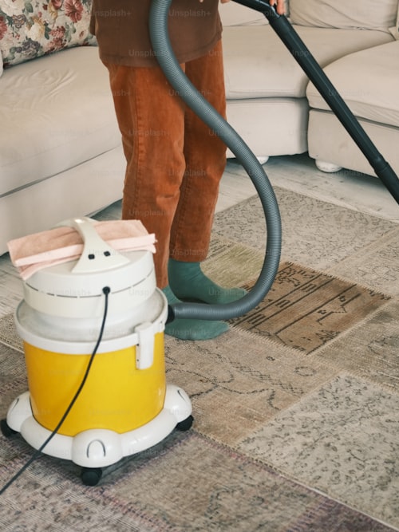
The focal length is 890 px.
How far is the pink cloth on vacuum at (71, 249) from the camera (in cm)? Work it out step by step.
Endpoints: (12, 263), (152, 234)
Physical size ≈ 26.3 cm
Size in pixels = sqrt((152 - 12)^2 + (263 - 234)^2) = 143 px
Distance = focal length * physical size / size in pixels = 890 * 26.3 / 143 = 163.7 cm
